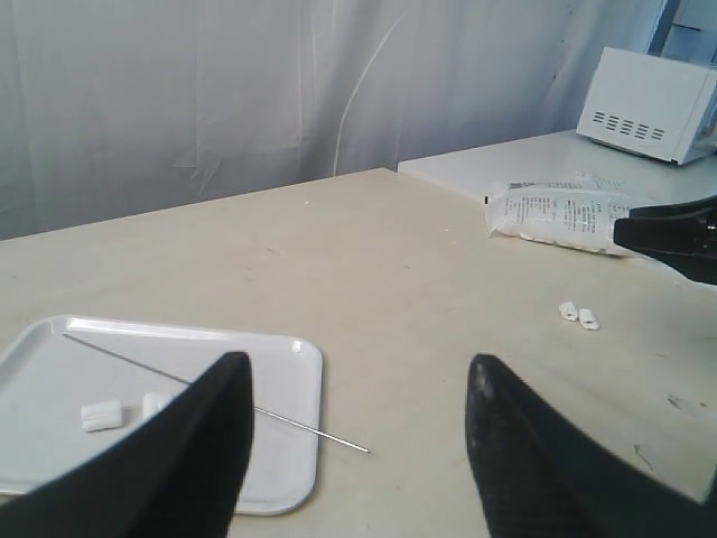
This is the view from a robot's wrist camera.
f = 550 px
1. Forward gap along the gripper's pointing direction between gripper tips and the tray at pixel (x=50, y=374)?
28.3 centimeters
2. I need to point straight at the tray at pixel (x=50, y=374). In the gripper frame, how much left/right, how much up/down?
Left 24.9 centimeters, down 18.5 centimeters
